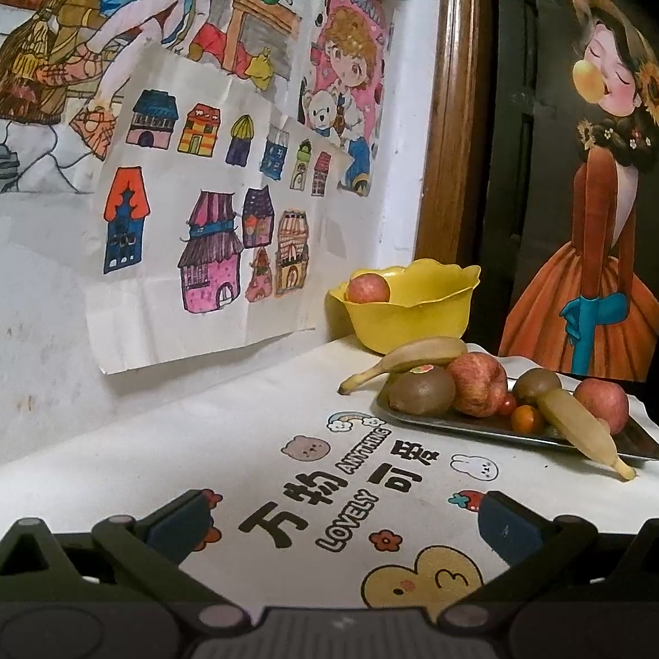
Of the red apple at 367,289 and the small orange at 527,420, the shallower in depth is the small orange.
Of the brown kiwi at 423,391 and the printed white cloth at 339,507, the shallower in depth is the printed white cloth.
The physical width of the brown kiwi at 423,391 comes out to 4.4 cm.
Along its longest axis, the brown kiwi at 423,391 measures 6.2 cm.
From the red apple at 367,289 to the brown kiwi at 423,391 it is 26.5 cm.
